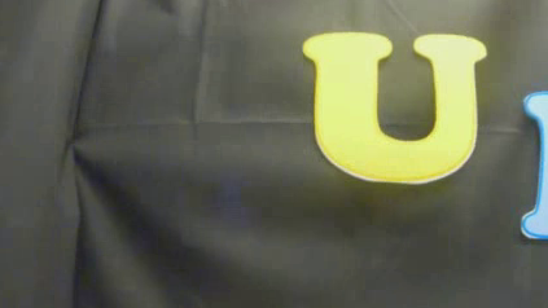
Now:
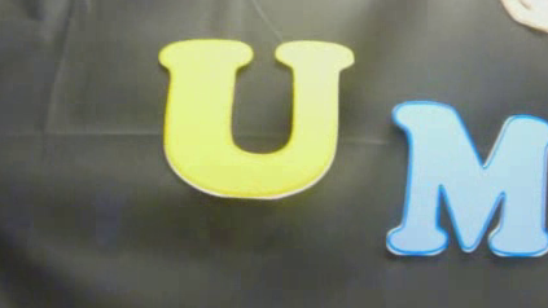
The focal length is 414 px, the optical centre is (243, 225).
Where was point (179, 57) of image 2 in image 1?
[322, 49]
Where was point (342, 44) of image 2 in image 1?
[474, 37]
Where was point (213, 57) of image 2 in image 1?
[355, 49]
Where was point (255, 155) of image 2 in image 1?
[402, 143]
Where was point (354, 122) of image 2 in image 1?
[489, 111]
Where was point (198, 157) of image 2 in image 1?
[348, 144]
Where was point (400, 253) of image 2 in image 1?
[533, 236]
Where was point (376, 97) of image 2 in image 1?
[507, 88]
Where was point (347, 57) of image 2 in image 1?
[480, 50]
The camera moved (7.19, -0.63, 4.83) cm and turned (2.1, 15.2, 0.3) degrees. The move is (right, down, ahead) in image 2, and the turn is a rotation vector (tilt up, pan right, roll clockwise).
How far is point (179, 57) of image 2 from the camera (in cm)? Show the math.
Same point in image 1: (322, 49)
Lens distortion: too large to triangulate
Depth by eye ≈ 70.3 cm
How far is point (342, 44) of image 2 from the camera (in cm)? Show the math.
Same point in image 1: (474, 37)
Lens distortion: too large to triangulate
Depth by eye ≈ 69.8 cm
